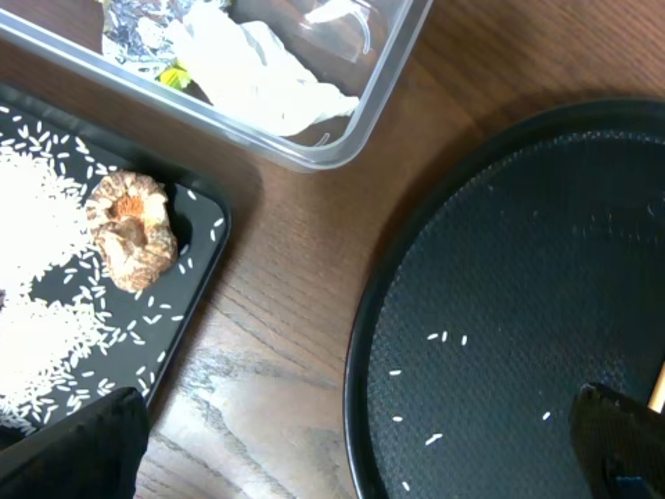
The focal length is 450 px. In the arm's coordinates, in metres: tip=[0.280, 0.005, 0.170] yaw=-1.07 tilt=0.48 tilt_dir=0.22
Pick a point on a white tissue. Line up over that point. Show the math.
White tissue: at (263, 90)
Spot straight below the gripper: (316, 307)
Error right in the picture ≈ -0.031 m
Error up in the picture ≈ 0.121 m
Picture right, in the arm's axes = (cos(yaw), sin(yaw)) = (cos(-1.07), sin(-1.07)) = (0.480, -0.877)
Picture up, in the arm's axes = (-sin(yaw), cos(yaw)) = (0.877, 0.480)
Move = error right · picture right + error up · picture up = -0.031 · (0.480, -0.877) + 0.121 · (0.877, 0.480) = (0.091, 0.085) m
New position = tip + move = (0.280, 0.005) + (0.091, 0.085) = (0.371, 0.090) m
Distance to move = √(0.091² + 0.085²) = 0.125 m
Lined up before the move (within 0.02 m)? 0.125 ≥ 0.02, so no
